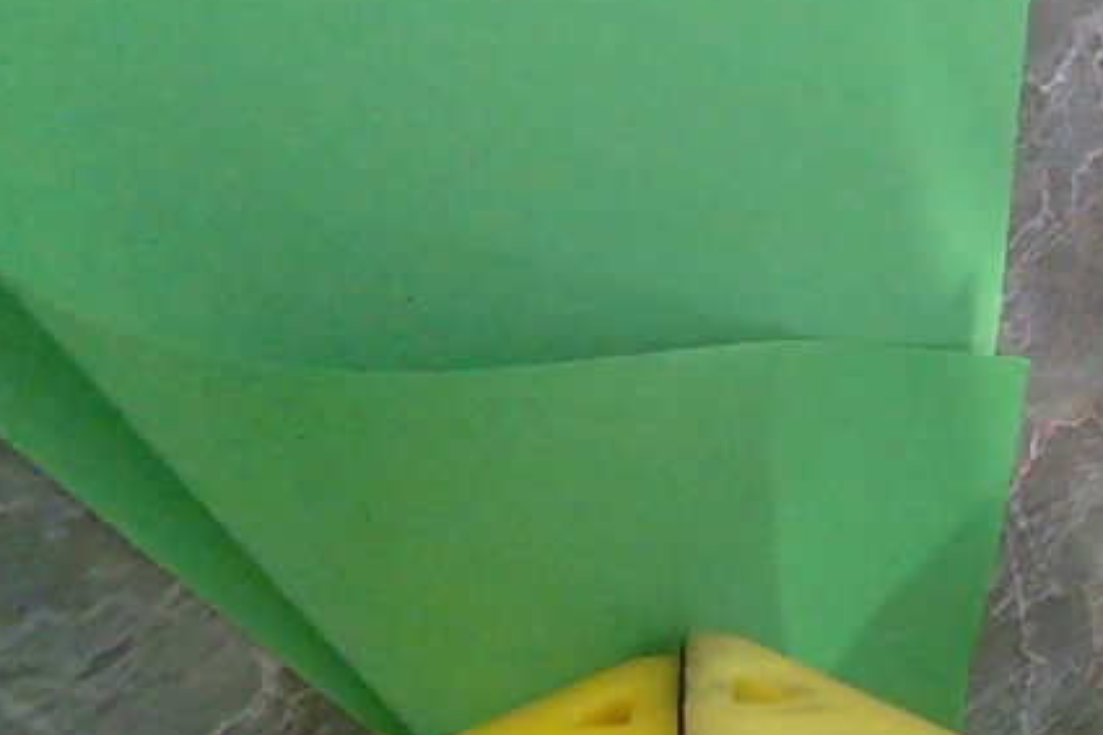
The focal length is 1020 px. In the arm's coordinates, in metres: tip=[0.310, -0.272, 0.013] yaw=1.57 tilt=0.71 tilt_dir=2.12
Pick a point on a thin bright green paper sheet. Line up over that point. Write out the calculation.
Thin bright green paper sheet: pixel (471, 105)
Going straight down, the gripper lands at: (687, 687)
Error right in the image ≈ -0.019 m
Error up in the image ≈ 0.053 m
Image right, in the arm's axes = (cos(yaw), sin(yaw)) = (cos(1.57), sin(1.57)) = (0.001, 1.000)
Image up, in the arm's axes = (-sin(yaw), cos(yaw)) = (-1.000, 0.001)
Move = error right × image right + error up × image up = -0.019 × (0.001, 1.000) + 0.053 × (-1.000, 0.001) = (-0.053, -0.019) m
New position = tip + move = (0.310, -0.272) + (-0.053, -0.019) = (0.257, -0.291) m
Distance to move = √((-0.053)² + (-0.019)²) = 0.056 m
Already lined up (within 0.02 m)? 0.056 ≥ 0.02, so no
